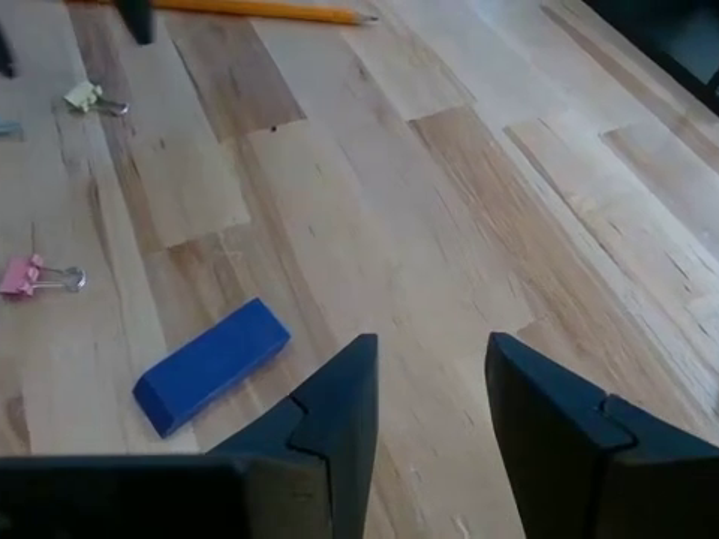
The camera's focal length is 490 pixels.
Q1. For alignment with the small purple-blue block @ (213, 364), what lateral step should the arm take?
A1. 7.0 cm to the left

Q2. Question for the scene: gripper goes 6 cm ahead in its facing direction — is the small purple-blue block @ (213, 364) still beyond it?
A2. No

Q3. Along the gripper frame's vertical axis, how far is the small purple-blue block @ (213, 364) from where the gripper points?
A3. 2.8 cm down

